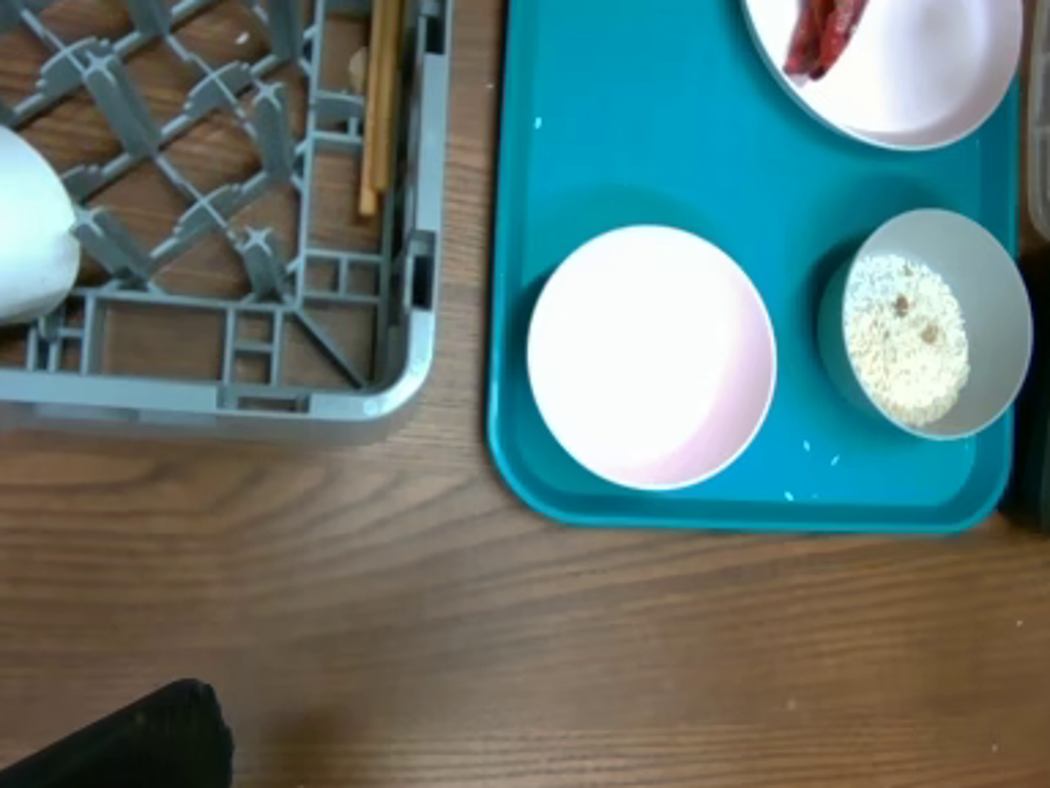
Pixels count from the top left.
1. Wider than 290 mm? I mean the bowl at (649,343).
No
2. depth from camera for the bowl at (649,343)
It's about 433 mm away.
